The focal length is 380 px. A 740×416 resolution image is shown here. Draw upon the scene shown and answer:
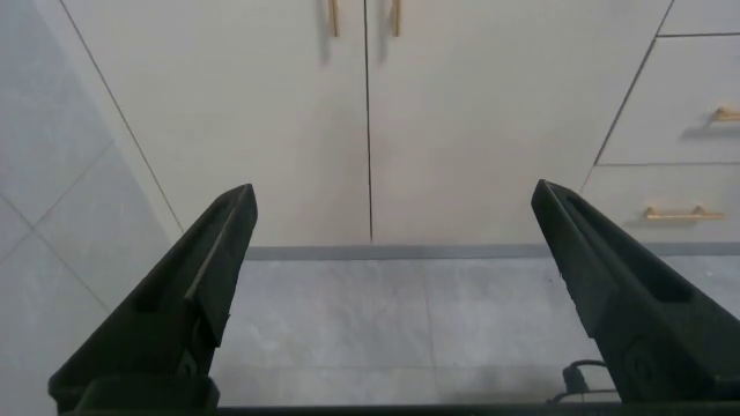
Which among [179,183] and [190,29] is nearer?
[190,29]

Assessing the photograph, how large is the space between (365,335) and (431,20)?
58.1 cm

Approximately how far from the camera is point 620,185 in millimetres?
706

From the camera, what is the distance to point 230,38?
0.51m

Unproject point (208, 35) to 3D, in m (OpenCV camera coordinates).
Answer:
(-0.214, -0.239, 0.505)

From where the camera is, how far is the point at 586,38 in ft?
1.70

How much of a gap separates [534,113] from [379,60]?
262 millimetres

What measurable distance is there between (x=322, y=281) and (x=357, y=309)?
110mm

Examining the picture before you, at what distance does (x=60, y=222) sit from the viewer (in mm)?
527

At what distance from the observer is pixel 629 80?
56.3 centimetres

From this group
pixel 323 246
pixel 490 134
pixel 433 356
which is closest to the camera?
pixel 490 134

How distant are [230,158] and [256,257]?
12.95 inches

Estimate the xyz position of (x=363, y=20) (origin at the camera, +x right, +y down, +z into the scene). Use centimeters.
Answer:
(-0.7, -25.4, 49.6)

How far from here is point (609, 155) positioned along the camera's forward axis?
25.90 inches

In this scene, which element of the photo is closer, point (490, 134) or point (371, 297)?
point (490, 134)

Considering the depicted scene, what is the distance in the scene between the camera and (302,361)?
0.74 metres

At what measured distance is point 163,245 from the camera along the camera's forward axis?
774 millimetres

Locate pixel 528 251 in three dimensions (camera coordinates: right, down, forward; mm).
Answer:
(376, 88, 888)

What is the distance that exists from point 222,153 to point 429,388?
55.7 cm

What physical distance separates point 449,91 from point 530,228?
371 mm

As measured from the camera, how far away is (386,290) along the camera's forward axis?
848 millimetres

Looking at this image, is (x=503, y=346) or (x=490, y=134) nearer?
(x=490, y=134)

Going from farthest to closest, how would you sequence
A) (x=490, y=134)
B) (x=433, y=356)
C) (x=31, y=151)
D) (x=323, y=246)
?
1. (x=323, y=246)
2. (x=433, y=356)
3. (x=490, y=134)
4. (x=31, y=151)
